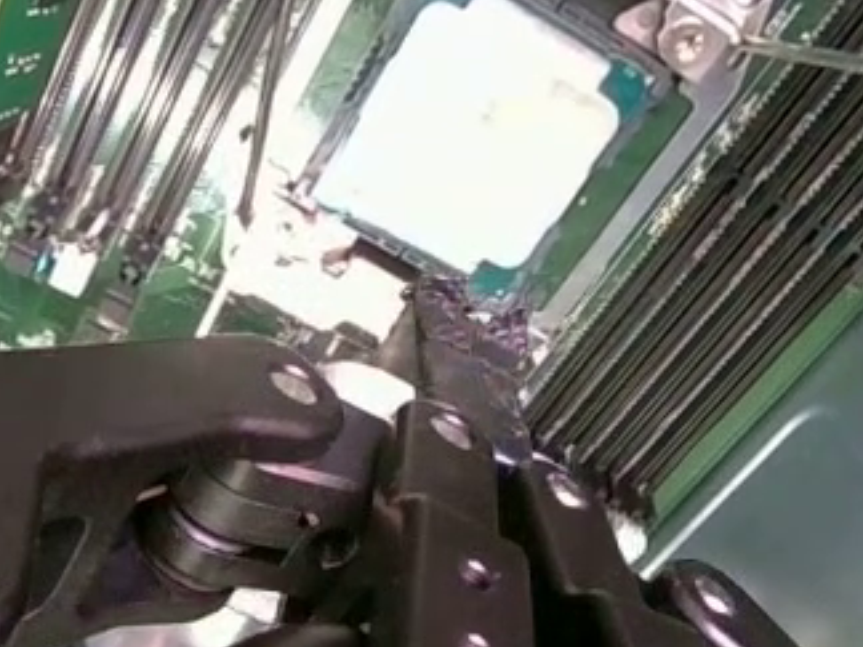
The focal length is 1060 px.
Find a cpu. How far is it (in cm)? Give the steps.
Position in the image: (480, 123)
Opposite edges: (411, 242), (547, 25)
Size in pixels = sqrt((547 - 411)**2 + (242 - 25)**2) = 256 px
True size ~ 4.8 cm
Distance = focal length * true size / size in pixels = 1060 * 4.8 / 256 = 19.9 cm
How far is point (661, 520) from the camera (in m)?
0.25
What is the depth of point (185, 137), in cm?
20.9
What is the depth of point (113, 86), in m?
0.20
